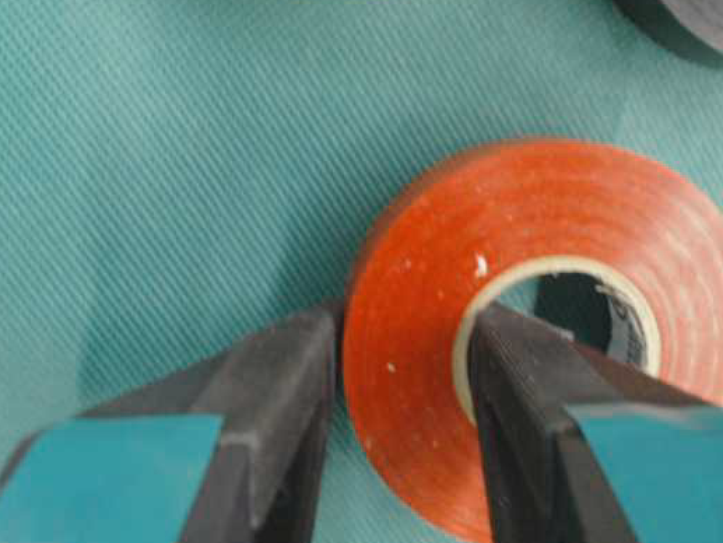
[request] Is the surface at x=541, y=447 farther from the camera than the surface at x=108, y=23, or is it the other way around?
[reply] The surface at x=108, y=23.
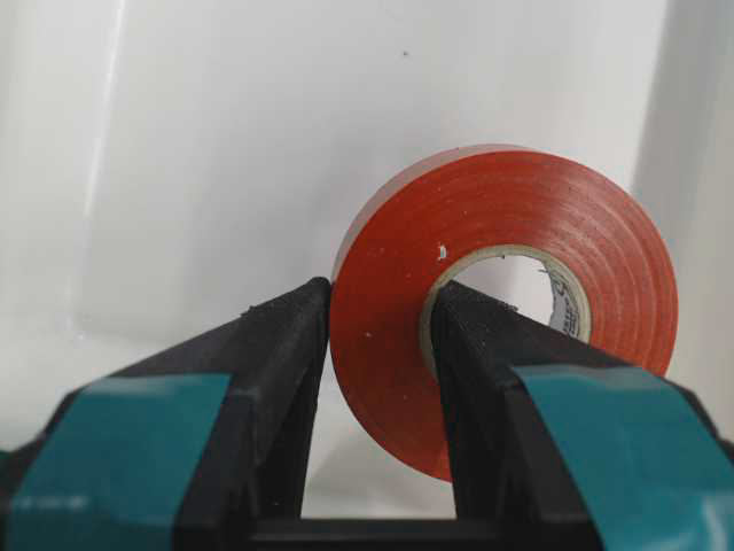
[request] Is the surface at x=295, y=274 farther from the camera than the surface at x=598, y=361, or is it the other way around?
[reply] The surface at x=295, y=274.
